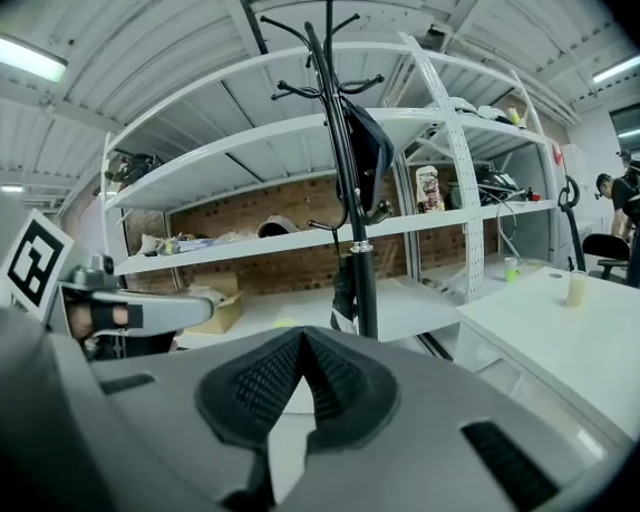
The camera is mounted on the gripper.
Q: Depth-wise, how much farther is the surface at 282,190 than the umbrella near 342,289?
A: 30.1 inches
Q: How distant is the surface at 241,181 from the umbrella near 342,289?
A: 39.7 inches
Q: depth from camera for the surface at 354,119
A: 13.2 inches
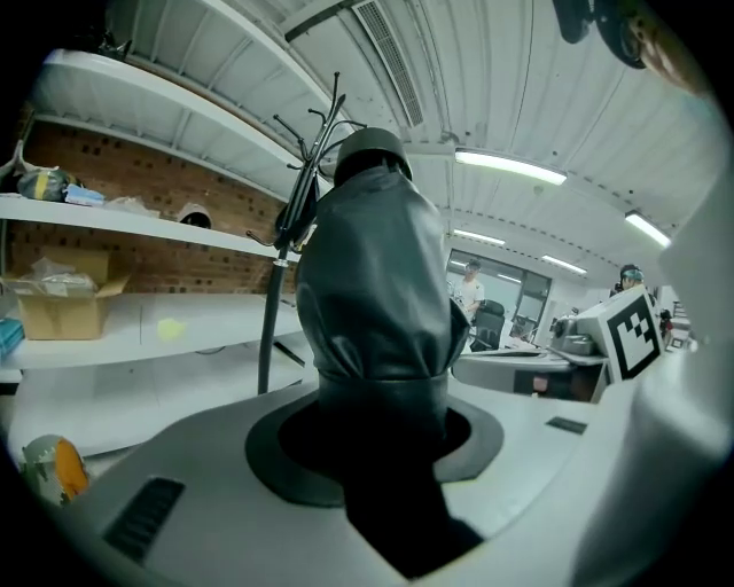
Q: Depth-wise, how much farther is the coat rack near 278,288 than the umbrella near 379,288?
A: 20.7 inches
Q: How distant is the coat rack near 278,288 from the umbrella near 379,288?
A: 24.6 inches
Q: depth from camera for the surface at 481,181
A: 86.8 inches
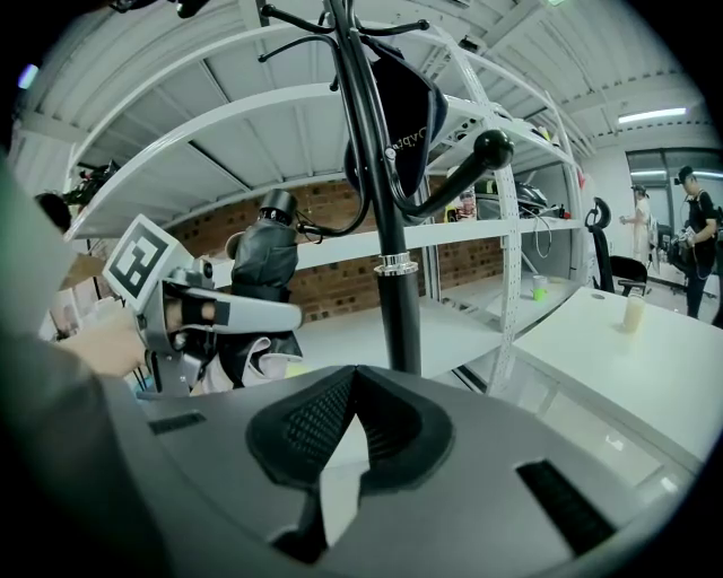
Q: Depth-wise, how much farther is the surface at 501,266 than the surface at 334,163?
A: 20.9 inches
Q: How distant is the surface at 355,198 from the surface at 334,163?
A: 10.1 inches
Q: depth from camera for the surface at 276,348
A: 5.2 inches
